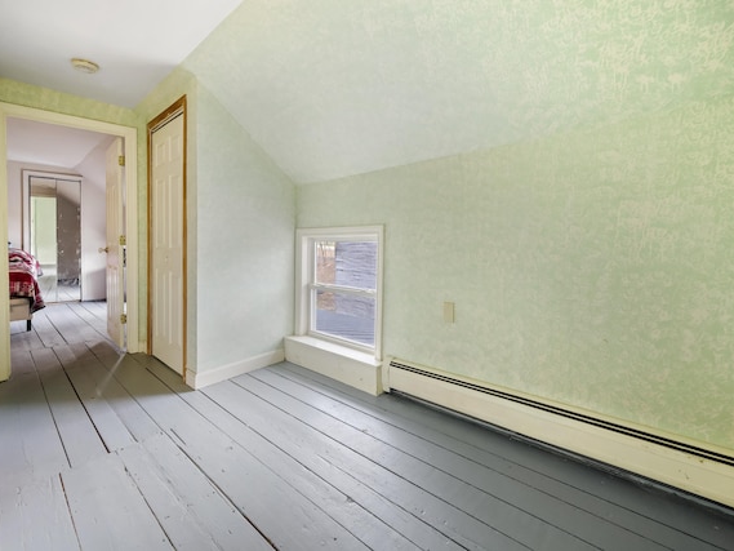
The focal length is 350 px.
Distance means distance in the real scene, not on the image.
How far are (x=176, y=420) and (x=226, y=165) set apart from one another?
5.82 ft

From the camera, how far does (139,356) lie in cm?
325

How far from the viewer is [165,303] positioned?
9.79 feet

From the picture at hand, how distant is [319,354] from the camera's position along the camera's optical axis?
283 cm

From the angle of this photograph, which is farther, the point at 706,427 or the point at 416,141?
the point at 416,141

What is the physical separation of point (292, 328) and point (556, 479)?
231 cm

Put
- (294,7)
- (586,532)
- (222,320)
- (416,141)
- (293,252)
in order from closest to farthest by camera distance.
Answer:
(586,532) < (294,7) < (416,141) < (222,320) < (293,252)

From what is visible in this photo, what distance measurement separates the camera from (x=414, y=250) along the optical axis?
2339 millimetres

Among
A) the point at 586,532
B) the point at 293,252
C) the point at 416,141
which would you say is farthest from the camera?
the point at 293,252

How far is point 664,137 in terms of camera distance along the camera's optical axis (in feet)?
4.76

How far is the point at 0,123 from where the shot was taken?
2.65 meters

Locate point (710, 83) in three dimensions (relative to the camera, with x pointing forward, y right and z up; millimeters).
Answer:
(1313, 1323, 741)

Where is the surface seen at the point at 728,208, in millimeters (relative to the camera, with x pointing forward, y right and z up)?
(1340, 1422, 264)

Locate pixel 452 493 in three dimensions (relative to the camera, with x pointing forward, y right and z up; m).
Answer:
(1.48, 0.37, -0.93)

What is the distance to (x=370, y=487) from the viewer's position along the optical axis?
1529 mm

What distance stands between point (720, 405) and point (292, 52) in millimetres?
2654

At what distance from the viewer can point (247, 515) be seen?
4.53 feet

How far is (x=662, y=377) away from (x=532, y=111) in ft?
4.44

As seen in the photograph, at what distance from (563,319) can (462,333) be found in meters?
0.57

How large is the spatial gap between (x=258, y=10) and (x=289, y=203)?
1482 millimetres

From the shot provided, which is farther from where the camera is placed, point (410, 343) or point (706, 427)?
point (410, 343)

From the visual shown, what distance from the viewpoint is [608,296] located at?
1617 millimetres

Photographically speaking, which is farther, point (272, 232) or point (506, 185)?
point (272, 232)
